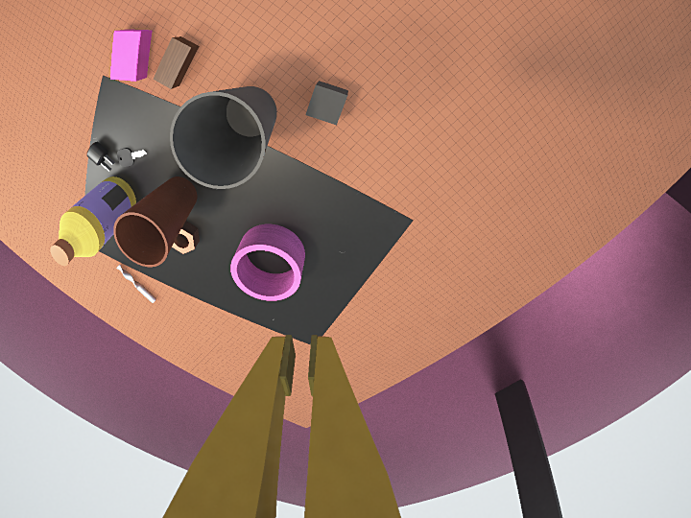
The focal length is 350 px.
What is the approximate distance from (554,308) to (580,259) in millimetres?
1502

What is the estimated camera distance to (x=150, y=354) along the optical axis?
2.060 metres

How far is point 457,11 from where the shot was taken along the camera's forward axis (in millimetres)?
281

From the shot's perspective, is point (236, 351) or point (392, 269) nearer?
point (392, 269)

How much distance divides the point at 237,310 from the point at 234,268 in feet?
0.459

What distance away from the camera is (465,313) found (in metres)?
0.535

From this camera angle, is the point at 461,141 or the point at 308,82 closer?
the point at 308,82

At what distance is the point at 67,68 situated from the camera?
0.301m

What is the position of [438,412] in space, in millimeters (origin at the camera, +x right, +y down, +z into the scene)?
(696, 1151, 2364)

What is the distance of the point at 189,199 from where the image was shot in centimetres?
39.2

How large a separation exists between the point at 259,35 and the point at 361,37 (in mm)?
107

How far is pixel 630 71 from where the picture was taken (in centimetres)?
28.7

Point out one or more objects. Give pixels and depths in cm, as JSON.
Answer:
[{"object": "nut", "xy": [191, 235], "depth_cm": 43.2}, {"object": "block", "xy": [176, 62], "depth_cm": 29.8}, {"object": "bottle", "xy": [92, 221], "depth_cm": 33.4}, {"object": "cup", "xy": [223, 135], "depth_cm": 34.3}, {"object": "cube", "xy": [326, 103], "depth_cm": 31.9}]

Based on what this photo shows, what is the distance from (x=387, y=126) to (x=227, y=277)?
316 mm

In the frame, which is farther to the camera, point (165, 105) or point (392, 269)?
point (392, 269)

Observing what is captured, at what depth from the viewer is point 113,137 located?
365 mm

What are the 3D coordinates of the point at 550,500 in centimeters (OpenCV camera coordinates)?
(118.8, 139.9, 141.2)

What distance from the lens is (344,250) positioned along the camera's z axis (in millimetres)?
466
